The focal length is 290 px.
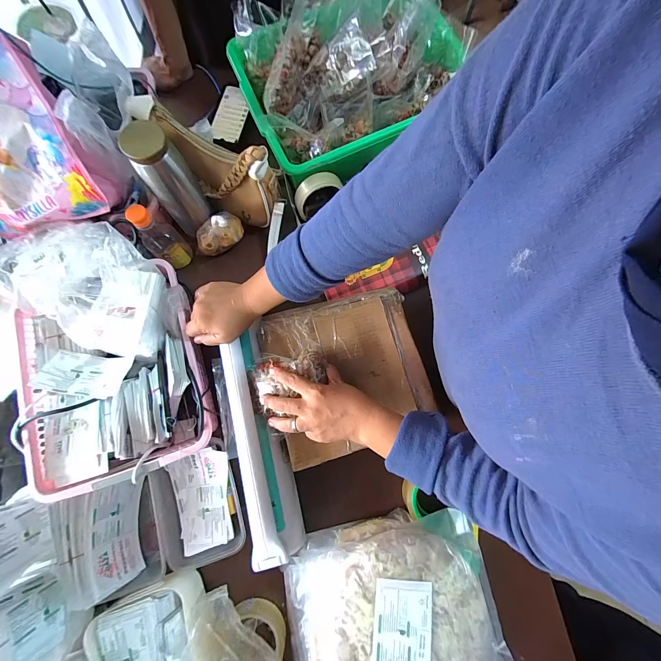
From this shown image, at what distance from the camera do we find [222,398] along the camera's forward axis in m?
0.439

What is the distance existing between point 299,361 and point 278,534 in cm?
23.3

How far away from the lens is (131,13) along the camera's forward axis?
4.459 feet

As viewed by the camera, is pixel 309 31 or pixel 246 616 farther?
pixel 309 31

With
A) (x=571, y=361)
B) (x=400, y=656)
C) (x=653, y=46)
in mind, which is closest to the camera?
(x=653, y=46)

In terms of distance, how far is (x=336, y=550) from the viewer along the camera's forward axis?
389 mm

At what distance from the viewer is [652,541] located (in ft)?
0.519

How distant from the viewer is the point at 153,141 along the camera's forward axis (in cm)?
40.1

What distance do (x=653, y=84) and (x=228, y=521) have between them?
1.987 ft

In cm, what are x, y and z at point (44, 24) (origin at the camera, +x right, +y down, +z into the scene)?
(-49.5, -53.1, 51.0)

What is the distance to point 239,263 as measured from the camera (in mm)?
624

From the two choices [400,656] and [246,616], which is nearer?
[400,656]

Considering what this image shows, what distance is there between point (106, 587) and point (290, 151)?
72.0 centimetres

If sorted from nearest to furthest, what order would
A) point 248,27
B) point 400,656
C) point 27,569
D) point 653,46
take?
1. point 653,46
2. point 400,656
3. point 27,569
4. point 248,27

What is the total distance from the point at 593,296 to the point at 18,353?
692 mm

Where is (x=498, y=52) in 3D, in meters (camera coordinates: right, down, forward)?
(0.099, -0.163, 0.173)

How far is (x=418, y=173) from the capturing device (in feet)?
0.772

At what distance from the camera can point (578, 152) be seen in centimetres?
15.9

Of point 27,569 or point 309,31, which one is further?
point 309,31

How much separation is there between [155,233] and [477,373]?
0.537 metres

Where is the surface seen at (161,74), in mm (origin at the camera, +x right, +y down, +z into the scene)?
(-366, -554, 638)

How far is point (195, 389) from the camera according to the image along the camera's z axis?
0.430 meters

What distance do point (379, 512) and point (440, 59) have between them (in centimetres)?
81.2
